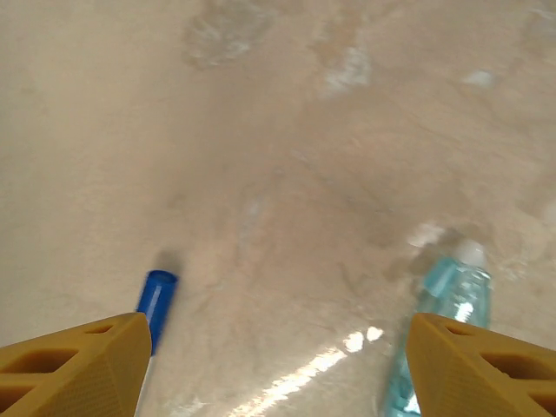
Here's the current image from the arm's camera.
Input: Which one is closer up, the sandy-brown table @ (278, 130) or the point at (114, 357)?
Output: Going with the point at (114, 357).
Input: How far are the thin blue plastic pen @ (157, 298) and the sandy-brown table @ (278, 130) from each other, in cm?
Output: I get 8 cm.
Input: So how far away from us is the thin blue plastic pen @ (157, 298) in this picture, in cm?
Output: That's 14 cm.
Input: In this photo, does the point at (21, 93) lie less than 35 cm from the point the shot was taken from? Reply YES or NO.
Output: YES
